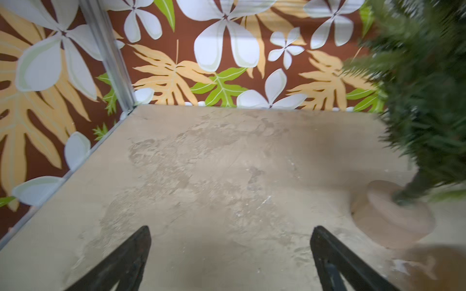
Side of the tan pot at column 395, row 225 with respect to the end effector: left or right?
right
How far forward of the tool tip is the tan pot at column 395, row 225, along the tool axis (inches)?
3.0
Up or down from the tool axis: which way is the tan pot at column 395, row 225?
down
